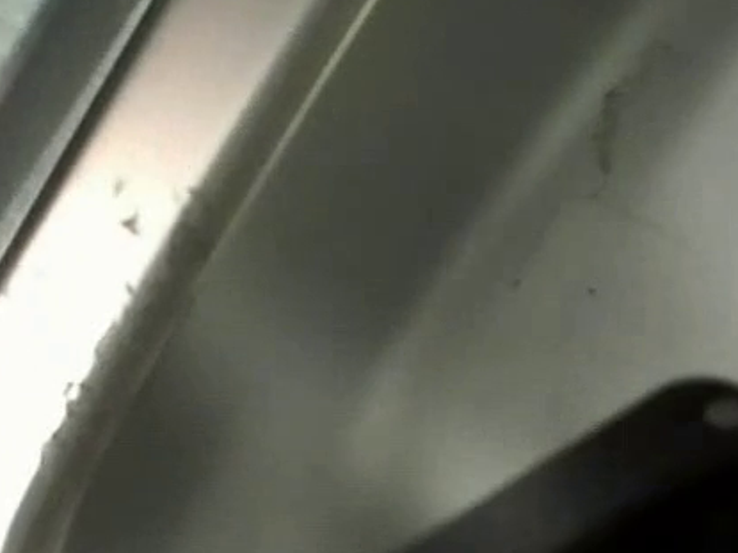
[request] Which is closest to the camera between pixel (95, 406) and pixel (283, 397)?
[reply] Pixel (95, 406), by the look of it.
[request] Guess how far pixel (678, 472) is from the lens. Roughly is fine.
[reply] It's roughly 0.11 m from the lens.
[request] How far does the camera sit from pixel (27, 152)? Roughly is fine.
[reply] That's 0.24 m.
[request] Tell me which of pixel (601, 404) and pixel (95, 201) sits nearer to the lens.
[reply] Closer: pixel (95, 201)
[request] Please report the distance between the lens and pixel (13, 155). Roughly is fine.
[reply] Maybe 0.24 m.
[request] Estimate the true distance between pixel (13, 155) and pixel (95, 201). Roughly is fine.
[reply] Roughly 0.02 m.
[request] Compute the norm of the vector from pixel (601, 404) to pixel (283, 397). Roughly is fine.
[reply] Around 0.09 m.
